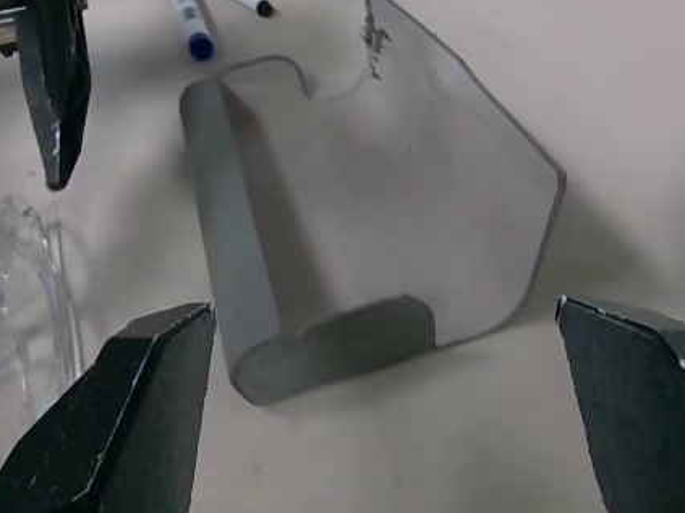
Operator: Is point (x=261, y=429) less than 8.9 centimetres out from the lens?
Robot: No
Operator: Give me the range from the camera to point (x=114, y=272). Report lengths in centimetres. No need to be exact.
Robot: 23 centimetres
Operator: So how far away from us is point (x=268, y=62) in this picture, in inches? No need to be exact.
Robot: 12 inches
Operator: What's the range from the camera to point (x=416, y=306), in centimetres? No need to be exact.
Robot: 18 centimetres
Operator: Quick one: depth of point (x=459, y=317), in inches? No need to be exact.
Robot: 7 inches
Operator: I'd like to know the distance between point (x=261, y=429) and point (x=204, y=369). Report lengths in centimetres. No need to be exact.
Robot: 9 centimetres
